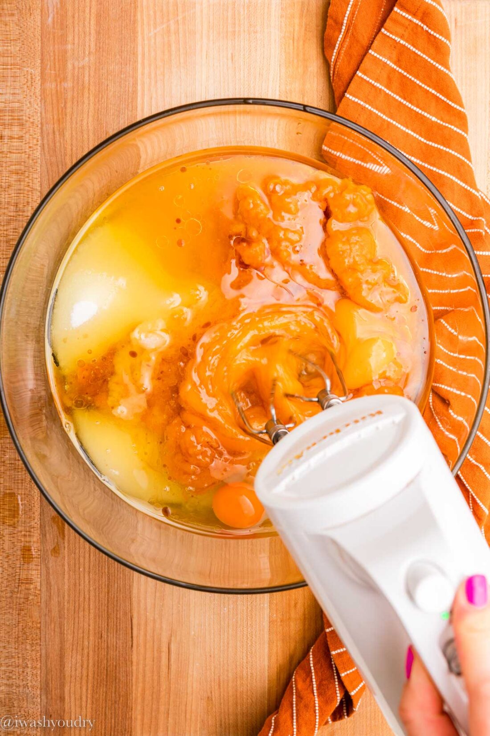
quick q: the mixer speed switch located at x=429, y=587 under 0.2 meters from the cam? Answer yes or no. No
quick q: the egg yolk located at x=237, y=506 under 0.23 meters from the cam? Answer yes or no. No
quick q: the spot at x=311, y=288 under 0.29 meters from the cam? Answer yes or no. No
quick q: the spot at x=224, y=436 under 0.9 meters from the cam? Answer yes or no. Yes
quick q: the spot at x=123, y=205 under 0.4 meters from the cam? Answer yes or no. No
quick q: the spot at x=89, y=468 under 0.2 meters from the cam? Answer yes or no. No
